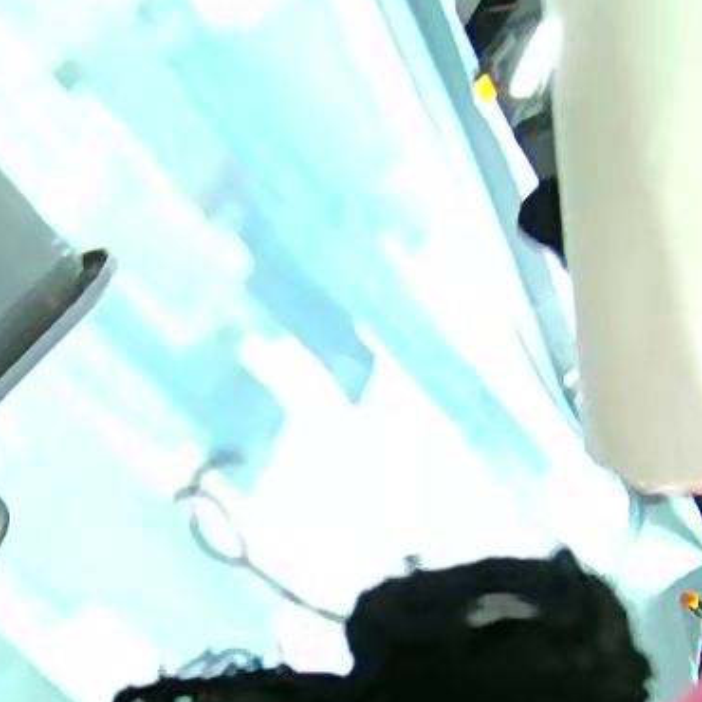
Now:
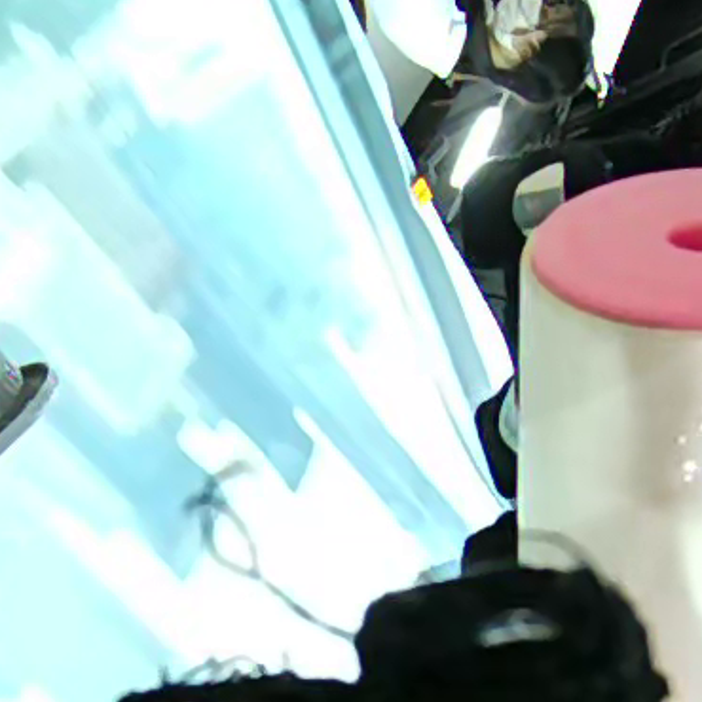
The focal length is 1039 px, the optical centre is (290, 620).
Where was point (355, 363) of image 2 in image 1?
[416, 274]
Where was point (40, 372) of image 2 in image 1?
[100, 259]
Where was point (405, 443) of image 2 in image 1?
[468, 357]
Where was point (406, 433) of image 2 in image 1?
[469, 347]
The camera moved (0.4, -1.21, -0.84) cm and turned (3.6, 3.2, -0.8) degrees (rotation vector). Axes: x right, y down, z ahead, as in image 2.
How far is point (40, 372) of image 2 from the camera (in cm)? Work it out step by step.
Same point in image 1: (100, 259)
Lens distortion: small
Corrected for the turn = (100, 259) rotated by (-3.6, -3.2, 0.8) degrees = (48, 324)
Shift in y = 324 − 372 = -48 px
Pixels from centre = 324 − 620 = -296 px
Depth = (focal length × move down − pixels from centre × move ahead) ÷ shift = (1039 × (-1.21) − (-296) × (-0.84)) ÷ (-48) = (-1257.19 − 248.64) ÷ (-48) = -1505.83 ÷ (-48) = 31.4 cm
